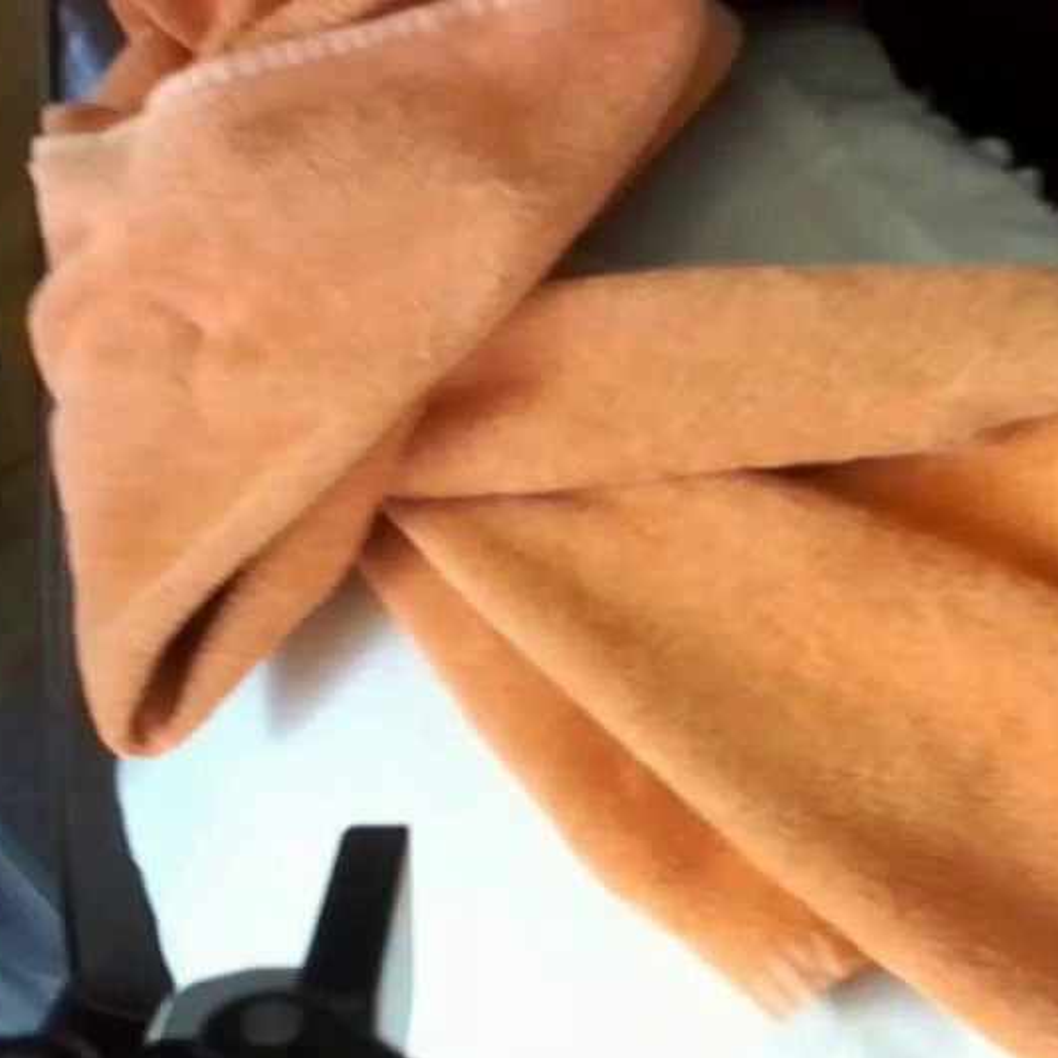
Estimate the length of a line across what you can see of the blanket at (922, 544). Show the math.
Real span ≈ 18.7 cm
Endpoints: (741, 987), (1035, 269)
Apparent span = √((1035 − 741)² + (987 − 269)²) = 776 px
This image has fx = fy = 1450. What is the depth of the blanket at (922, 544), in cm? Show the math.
Distance from the camera = focal length × real span ÷ apparent span = 1450 × 18.7 ÷ 776 = 34.9 cm
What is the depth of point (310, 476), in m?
0.414
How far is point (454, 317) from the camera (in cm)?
40.2
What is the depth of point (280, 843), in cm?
49.1
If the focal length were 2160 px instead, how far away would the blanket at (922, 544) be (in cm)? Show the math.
Distance from the camera = focal length × real span ÷ apparent span = 2160 × 18.7 ÷ 776 = 52.1 cm
